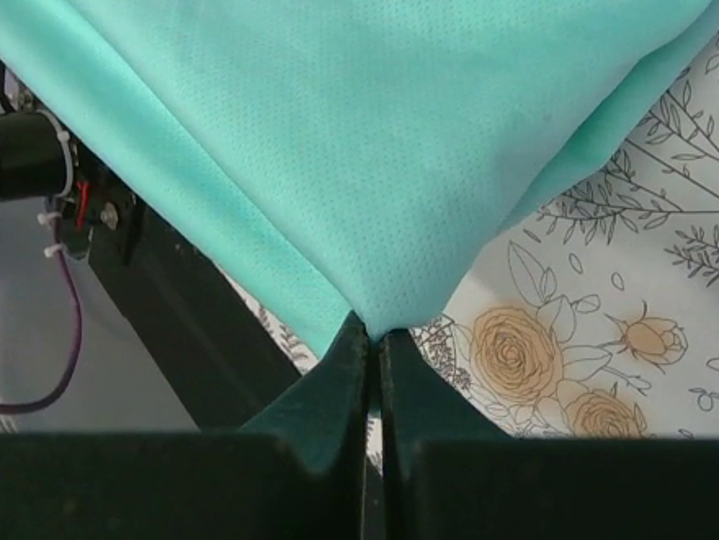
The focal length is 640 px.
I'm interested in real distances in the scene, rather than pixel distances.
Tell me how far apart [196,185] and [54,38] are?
0.083 m

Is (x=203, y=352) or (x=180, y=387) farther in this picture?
(x=180, y=387)

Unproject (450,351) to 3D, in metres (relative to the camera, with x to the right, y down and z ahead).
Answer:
(0.038, 0.034, 0.269)

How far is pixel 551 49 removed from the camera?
0.157 meters

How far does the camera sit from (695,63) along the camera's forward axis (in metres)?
0.177

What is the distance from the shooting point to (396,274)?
134 millimetres

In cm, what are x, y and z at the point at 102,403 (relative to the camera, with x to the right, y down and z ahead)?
(-22.2, 11.5, 56.7)

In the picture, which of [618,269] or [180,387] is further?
[180,387]

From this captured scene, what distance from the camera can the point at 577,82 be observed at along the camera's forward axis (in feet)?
0.510

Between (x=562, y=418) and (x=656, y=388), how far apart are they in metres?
0.039

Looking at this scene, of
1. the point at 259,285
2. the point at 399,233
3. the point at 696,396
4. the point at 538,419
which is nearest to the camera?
the point at 399,233

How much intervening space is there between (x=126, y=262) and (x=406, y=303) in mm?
380

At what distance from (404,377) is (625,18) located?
111mm

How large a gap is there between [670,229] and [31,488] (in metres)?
0.197

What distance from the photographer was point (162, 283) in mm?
438

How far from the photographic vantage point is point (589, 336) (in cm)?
22.2

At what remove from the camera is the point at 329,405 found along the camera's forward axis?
90mm

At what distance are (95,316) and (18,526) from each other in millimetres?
541

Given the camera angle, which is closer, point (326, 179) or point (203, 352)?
point (326, 179)

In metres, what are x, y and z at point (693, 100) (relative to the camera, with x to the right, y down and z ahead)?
(0.097, -0.049, 0.180)

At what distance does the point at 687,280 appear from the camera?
0.635ft

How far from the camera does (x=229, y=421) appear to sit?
41.3cm

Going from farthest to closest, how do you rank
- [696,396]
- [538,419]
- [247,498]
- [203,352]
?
[203,352] → [538,419] → [696,396] → [247,498]
